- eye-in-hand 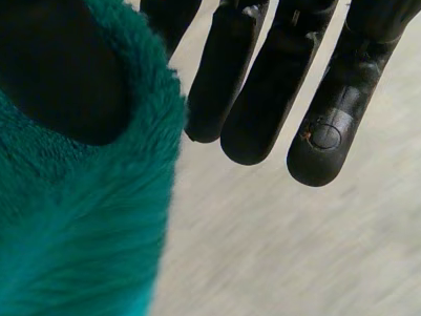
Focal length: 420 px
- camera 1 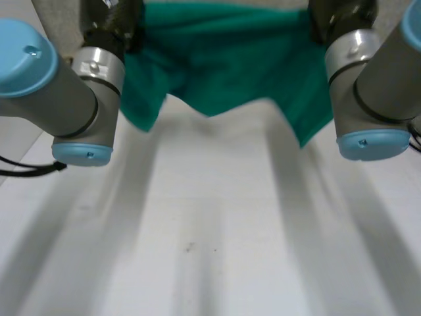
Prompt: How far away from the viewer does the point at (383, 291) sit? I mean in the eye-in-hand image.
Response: 13.7 in.

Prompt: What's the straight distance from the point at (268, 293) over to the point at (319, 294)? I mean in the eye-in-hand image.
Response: 1.7 in.

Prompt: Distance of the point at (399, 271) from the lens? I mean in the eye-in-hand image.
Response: 13.7 in.

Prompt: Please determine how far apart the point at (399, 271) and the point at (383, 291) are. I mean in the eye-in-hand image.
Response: 0.8 in.

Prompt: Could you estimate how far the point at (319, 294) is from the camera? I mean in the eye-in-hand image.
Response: 13.9 in.

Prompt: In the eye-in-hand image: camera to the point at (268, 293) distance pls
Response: 14.1 in.

